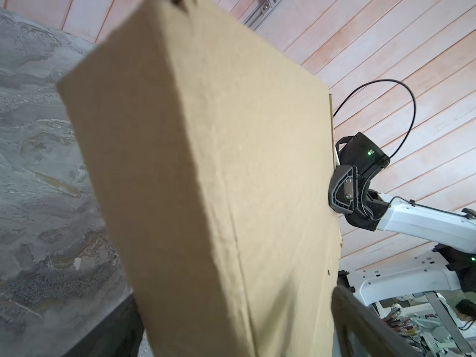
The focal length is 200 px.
- Hey, is the box @ 205,170 within 4.9 cm of your fingertips right now? Answer yes or no.
- no
